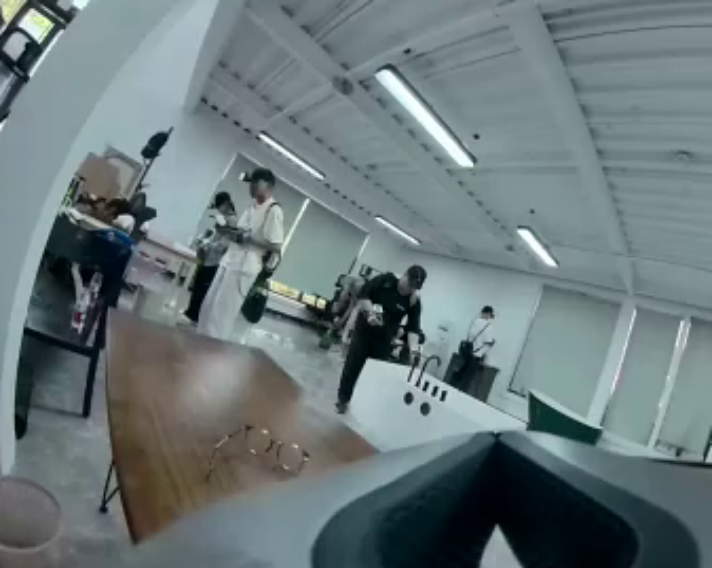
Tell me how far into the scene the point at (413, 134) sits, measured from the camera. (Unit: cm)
324.0 cm
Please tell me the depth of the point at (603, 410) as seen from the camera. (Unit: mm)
3205 mm
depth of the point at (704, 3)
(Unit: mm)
551 mm
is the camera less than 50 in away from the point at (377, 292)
No
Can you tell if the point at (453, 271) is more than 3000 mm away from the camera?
Yes
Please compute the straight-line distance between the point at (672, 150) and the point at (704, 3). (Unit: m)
1.208 m
